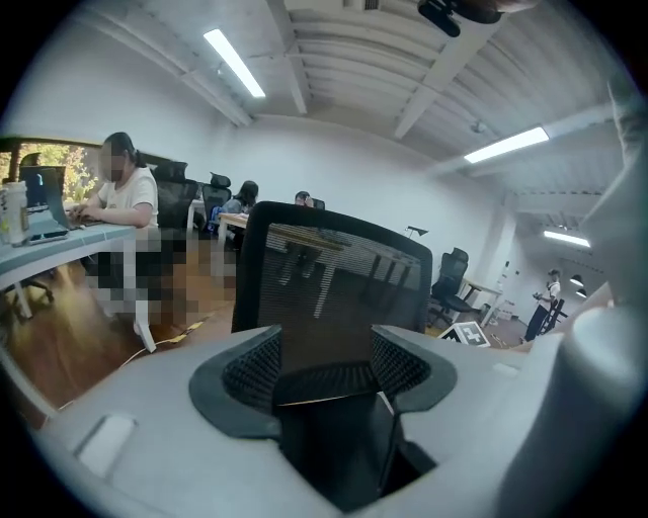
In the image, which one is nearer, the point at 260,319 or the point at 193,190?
the point at 260,319

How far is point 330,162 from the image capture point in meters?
2.311

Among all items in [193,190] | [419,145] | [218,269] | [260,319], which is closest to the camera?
[260,319]

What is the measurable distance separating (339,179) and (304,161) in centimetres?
68.1

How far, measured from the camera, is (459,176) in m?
2.145

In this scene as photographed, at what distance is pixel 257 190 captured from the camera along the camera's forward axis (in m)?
1.544

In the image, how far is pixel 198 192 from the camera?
1891 millimetres

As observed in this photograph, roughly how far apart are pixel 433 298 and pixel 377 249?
249.4 centimetres

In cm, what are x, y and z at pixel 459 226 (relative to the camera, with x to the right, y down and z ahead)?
(259.7, -57.1, 239.8)

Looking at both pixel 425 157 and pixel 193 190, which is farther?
pixel 425 157

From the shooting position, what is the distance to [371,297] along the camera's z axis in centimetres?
34.2

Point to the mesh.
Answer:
[333, 272]

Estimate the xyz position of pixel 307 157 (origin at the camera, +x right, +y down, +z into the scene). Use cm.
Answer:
(-30.9, -165.7, 231.3)

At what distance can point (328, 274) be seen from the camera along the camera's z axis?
312mm

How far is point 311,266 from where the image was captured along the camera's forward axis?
0.983 feet

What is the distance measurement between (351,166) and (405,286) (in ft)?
8.177

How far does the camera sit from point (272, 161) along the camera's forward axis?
2357 millimetres

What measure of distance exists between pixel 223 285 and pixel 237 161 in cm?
237.0
